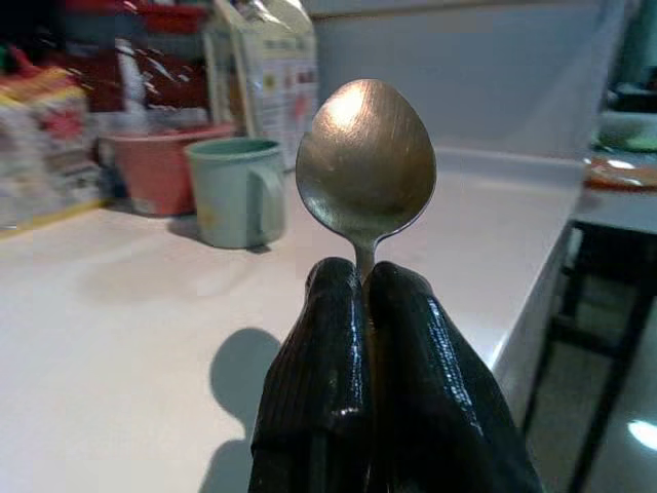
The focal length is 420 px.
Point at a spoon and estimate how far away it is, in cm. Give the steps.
Location: (364, 165)
Opposite edges: (318, 220), (414, 110)
Size in pixels = √((414 − 318)² + (220 − 110)²) = 146 px
Actual size ≈ 4.5 cm
Depth = focal length × actual size / size in pixels = 420 × 4.5 / 146 = 12.9 cm
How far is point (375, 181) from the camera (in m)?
0.124
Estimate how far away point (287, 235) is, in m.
0.386
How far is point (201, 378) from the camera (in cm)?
21.3
